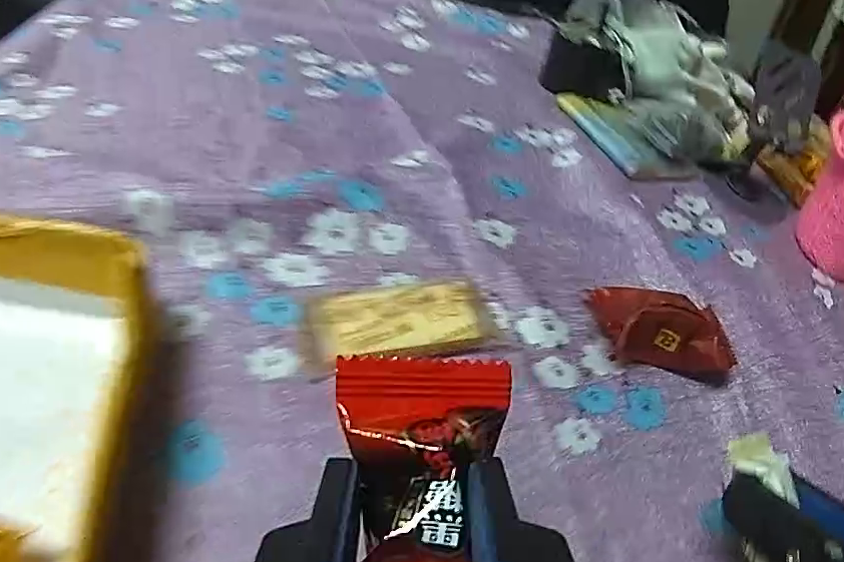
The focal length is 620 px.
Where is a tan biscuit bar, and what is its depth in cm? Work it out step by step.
Location: (395, 314)
Edges: (299, 339), (486, 306)
Span in pixels = sqrt((486 - 299)^2 + (339 - 306)^2) = 190 px
Physical span: about 8.5 cm
Depth = focal length * physical span / span in pixels = 620 * 8.5 / 190 = 27.7 cm
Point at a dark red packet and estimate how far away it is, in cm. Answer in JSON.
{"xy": [661, 336], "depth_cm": 27.2}
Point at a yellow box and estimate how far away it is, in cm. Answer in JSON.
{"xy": [115, 265], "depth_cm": 21.5}
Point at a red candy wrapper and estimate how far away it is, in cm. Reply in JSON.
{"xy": [420, 464], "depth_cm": 12.1}
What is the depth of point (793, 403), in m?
0.279
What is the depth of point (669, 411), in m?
0.267
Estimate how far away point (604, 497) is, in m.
0.231
